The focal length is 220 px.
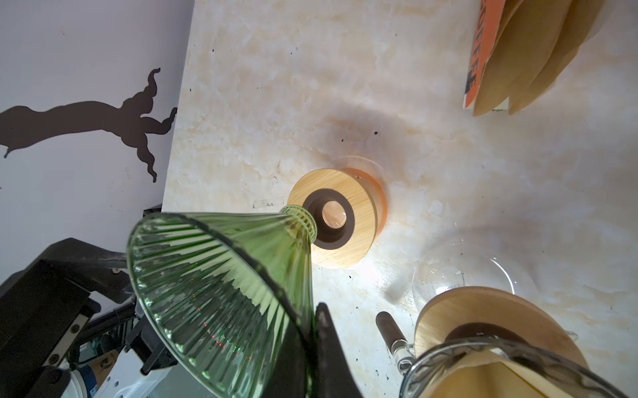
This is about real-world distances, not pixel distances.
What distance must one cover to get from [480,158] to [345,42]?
0.720 ft

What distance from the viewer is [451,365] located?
0.383 ft

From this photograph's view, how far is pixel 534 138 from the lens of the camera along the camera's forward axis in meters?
0.228

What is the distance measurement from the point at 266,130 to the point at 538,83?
0.328m

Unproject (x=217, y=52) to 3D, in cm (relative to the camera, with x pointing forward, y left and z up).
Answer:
(41.7, 17.2, 23.8)

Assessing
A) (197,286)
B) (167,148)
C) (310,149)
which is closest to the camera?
(197,286)

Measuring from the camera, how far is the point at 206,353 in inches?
4.47

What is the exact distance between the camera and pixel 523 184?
234 millimetres

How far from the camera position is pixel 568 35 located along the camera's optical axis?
0.162 m

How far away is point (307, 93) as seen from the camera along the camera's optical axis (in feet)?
1.113

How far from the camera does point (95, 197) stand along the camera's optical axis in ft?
1.593

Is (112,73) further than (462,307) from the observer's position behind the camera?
Yes

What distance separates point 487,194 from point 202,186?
18.68 inches

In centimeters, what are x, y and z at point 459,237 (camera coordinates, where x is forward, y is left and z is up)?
(26.5, -17.8, -5.4)

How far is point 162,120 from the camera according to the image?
0.536 m

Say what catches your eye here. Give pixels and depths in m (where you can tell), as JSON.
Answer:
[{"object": "orange carafe", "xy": [336, 217], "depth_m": 0.247}, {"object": "green ribbed glass dripper", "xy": [224, 286]}]

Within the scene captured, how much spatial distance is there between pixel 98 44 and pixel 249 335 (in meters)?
0.544

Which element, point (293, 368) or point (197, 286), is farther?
point (197, 286)
